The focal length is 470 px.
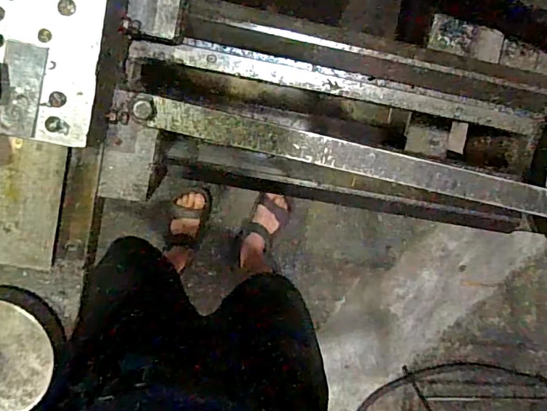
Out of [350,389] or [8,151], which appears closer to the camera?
[8,151]

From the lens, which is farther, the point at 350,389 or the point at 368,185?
the point at 350,389

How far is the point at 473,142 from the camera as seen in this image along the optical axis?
20.61 inches

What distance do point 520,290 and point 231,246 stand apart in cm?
87.8

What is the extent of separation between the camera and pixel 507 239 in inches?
54.11

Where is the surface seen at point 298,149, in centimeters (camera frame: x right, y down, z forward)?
(2.1, -4.6, 37.1)

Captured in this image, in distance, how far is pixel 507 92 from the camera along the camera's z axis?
1.316 ft

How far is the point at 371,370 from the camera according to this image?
1.443 m

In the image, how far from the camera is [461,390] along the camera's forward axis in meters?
1.501

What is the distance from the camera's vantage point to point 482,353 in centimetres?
146.8

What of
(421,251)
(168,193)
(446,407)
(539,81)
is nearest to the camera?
(539,81)

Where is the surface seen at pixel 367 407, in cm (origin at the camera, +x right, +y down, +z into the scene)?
(28.8, 59.5, 148.5)

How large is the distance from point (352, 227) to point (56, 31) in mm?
1096

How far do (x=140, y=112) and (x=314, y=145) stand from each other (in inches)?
5.29

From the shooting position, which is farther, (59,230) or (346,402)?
(346,402)

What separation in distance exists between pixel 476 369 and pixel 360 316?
42.0 cm

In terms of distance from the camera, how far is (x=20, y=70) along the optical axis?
303 millimetres

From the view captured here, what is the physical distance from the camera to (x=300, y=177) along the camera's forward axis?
1.322 feet

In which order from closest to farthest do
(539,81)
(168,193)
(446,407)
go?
(539,81) → (168,193) → (446,407)

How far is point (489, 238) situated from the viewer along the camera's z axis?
4.480 feet

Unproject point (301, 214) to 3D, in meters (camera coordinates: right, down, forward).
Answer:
(0.080, 0.019, 1.285)

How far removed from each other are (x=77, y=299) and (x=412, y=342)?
1.214m

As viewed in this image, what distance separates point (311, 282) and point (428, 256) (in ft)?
1.149
